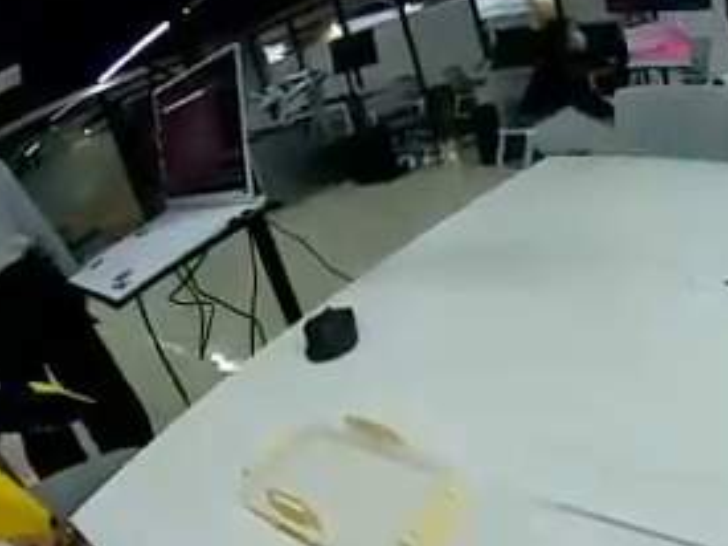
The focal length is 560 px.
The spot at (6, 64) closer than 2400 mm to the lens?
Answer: No.
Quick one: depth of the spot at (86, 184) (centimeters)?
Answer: It's roughly 501.9 cm from the lens.
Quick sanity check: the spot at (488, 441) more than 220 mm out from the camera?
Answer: Yes.
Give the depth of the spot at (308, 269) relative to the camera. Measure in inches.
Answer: Roughly 127.1 in from the viewpoint.
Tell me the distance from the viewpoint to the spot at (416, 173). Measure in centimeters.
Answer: I'd say 474.6 cm.
